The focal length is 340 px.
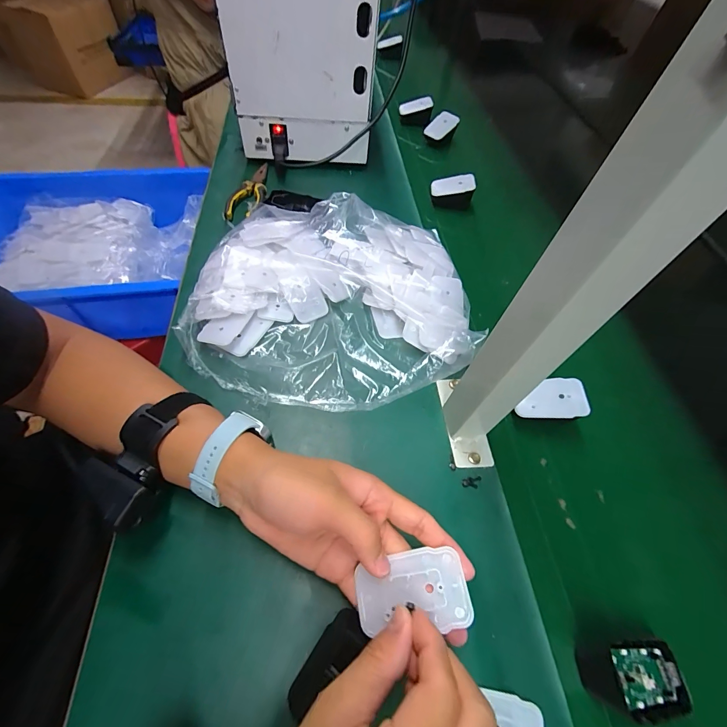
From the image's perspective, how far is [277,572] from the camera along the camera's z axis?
28.2 cm

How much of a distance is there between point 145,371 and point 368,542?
24.6 centimetres

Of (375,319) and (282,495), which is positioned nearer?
(282,495)

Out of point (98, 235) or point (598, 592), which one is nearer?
point (598, 592)

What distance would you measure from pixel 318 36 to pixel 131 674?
0.706 metres

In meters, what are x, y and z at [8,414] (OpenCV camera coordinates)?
(-0.444, 0.064, 0.416)

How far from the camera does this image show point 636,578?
0.318m

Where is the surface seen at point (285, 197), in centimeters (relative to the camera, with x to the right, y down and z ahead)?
(-11.8, -25.0, 51.9)

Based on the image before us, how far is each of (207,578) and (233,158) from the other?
0.653 metres

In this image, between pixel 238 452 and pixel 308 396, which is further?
pixel 308 396

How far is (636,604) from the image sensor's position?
0.306 metres

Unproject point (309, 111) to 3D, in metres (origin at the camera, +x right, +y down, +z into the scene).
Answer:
(-0.086, -0.396, 0.542)

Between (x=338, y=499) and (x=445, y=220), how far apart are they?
55.0 cm

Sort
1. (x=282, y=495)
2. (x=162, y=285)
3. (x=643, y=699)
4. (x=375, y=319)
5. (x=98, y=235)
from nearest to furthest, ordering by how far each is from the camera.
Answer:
(x=282, y=495)
(x=643, y=699)
(x=375, y=319)
(x=162, y=285)
(x=98, y=235)

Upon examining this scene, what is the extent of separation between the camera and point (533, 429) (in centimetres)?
37.6

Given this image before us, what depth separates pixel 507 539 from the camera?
0.314 metres

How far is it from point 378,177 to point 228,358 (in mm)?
446

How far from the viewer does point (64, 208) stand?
0.753 metres

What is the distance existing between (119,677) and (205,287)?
0.344m

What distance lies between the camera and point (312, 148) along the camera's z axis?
23.12 inches

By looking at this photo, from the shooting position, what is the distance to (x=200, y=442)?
0.889 ft

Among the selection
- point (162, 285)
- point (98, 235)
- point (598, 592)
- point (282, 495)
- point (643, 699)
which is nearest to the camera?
point (282, 495)

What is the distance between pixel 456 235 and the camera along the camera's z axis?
0.625 metres
